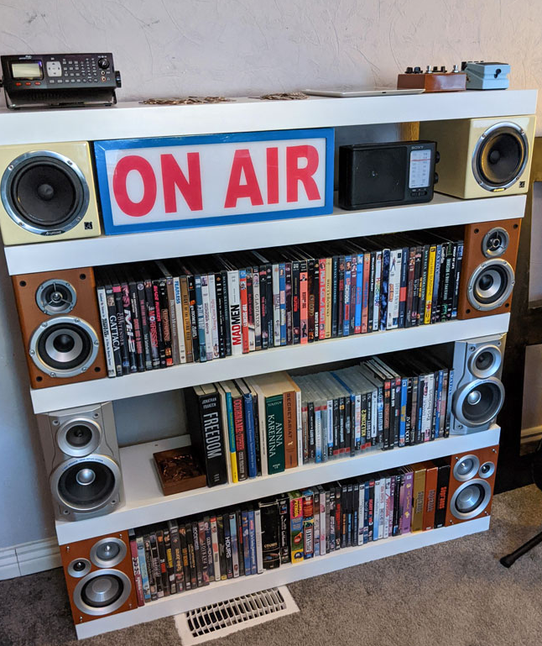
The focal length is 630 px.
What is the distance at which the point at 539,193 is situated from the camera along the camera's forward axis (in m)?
2.14

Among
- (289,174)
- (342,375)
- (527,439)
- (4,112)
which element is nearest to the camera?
(4,112)

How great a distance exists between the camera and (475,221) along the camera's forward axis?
1.71 m

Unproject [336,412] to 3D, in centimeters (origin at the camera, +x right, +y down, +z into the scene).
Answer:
(18, 25, 178)

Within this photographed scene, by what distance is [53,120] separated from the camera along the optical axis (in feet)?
4.24

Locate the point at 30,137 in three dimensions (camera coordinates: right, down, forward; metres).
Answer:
(-0.49, -0.38, 1.29)

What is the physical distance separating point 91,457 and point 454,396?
1039mm

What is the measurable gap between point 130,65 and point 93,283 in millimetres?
594

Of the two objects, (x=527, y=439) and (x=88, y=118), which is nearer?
(x=88, y=118)

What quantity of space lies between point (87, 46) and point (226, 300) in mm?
709

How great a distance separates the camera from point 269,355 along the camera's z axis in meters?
1.63

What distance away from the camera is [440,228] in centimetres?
187

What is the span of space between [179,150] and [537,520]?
1.64 meters

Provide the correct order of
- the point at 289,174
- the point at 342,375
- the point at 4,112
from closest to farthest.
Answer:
1. the point at 4,112
2. the point at 289,174
3. the point at 342,375

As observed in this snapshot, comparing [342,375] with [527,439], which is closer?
[342,375]

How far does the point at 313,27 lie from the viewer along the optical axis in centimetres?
173

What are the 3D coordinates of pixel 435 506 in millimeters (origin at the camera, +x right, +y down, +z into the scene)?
(512, 571, 1969)

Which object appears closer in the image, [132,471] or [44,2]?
[44,2]

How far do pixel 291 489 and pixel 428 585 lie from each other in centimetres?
51

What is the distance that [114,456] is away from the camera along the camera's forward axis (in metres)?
1.57

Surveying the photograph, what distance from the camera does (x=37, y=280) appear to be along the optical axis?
1381mm

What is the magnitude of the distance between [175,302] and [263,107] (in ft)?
1.61

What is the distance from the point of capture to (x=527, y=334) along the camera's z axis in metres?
2.16
